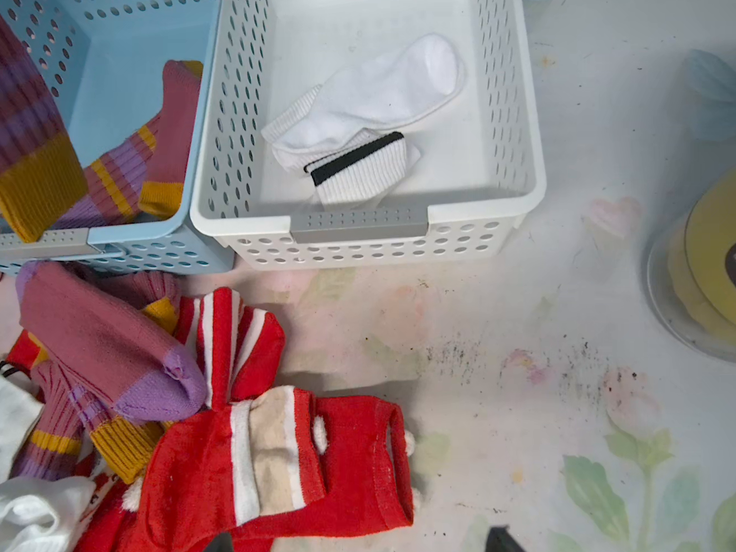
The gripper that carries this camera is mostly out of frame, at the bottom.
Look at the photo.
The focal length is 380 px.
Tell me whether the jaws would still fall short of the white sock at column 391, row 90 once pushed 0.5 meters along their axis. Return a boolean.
False
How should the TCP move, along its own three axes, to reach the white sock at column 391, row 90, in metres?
right 0.034, up 0.117 and forward 0.325
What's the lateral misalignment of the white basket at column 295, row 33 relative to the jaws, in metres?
left 0.058
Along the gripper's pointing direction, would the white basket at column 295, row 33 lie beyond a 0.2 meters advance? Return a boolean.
True
